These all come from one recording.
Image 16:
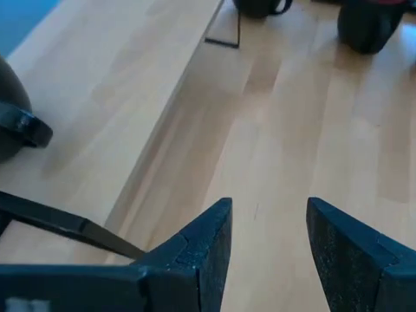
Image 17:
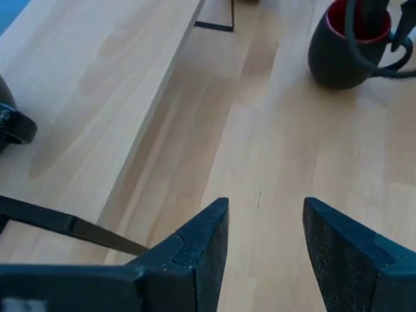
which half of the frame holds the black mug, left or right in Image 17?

right

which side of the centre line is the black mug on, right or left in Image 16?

left

